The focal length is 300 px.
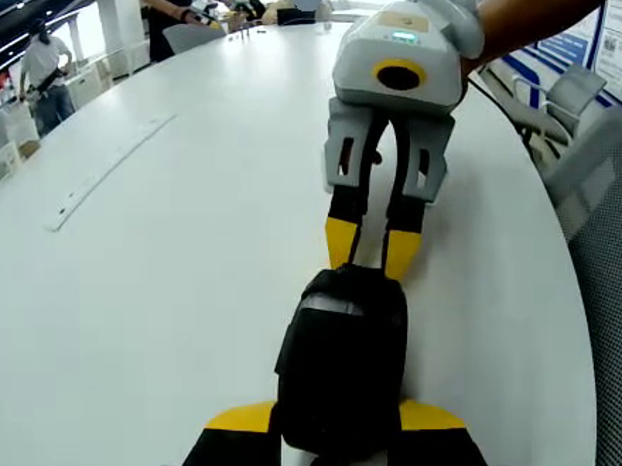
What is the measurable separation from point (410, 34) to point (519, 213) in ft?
0.78

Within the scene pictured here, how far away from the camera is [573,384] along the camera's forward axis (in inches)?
5.44

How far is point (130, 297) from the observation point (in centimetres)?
21.4

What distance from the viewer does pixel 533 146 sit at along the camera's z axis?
71.20 inches

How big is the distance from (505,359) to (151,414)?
24.6 centimetres

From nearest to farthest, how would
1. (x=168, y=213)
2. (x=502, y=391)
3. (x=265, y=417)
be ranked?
(x=265, y=417) < (x=502, y=391) < (x=168, y=213)

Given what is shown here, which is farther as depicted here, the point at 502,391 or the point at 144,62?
the point at 144,62

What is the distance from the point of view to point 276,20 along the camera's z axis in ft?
4.99

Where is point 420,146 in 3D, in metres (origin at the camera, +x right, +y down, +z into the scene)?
(0.073, -0.061, 0.190)

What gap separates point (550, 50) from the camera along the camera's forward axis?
1760mm

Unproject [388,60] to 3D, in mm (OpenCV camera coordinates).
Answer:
(36, -89, 130)

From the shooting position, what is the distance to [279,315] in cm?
19.9

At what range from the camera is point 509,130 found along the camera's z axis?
411 mm

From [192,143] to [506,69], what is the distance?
3736 millimetres

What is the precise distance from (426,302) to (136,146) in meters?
0.46

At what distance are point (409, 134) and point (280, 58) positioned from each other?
0.70 meters

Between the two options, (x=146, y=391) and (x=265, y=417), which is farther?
(x=146, y=391)

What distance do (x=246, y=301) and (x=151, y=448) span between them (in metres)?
0.13

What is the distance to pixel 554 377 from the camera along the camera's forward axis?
14.6 cm

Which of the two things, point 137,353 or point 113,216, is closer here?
point 137,353

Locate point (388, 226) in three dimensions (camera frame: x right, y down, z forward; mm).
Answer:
(52, -5, 198)

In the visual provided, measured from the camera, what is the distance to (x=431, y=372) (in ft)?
0.53

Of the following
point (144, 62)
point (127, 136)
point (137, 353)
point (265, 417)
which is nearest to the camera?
point (265, 417)
